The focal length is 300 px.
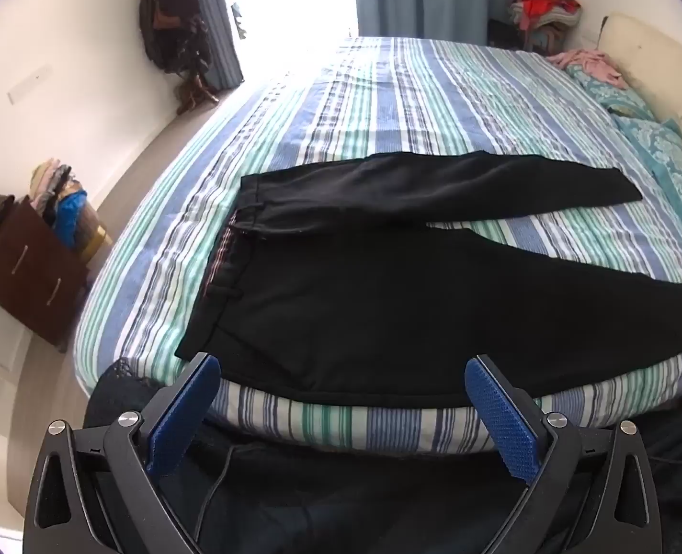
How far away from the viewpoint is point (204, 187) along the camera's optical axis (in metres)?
0.519

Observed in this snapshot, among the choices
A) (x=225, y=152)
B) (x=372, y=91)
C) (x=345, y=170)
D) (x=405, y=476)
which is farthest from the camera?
(x=372, y=91)

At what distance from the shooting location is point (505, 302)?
30.7 centimetres

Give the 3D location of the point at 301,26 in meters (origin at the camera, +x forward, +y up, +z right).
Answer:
(2.171, 2.536, -0.402)

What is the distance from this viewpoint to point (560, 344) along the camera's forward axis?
270 millimetres

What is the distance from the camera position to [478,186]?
409mm

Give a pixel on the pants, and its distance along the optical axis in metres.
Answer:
[392, 299], 0.323 metres

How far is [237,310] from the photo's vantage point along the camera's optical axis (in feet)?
1.094

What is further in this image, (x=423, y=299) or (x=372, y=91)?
(x=372, y=91)

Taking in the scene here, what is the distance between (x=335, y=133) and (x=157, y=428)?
2.057 feet

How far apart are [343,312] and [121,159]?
211.1 cm

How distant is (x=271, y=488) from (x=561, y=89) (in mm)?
1516

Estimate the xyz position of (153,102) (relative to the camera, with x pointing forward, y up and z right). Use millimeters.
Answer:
(1665, 1361, -1477)

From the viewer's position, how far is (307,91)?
2.484 feet

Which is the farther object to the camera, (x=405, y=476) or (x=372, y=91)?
(x=372, y=91)

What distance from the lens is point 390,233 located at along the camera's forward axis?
1.231 feet

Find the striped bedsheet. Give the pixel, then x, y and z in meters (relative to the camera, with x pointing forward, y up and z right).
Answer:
(416, 94), at (0.704, 0.519, 0.216)

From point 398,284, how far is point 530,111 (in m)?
0.802

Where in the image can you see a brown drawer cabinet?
[28, 271]

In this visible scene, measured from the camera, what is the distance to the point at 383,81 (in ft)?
2.531
